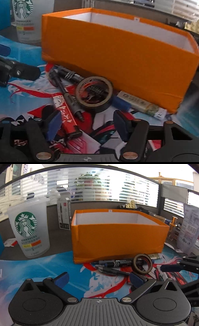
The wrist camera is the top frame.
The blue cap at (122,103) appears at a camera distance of 8.3in.
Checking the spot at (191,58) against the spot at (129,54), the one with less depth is the spot at (191,58).
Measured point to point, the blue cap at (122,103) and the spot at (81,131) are 3.0in apart.
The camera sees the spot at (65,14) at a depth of 12.2in.
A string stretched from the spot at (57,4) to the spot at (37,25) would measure 9.9in.
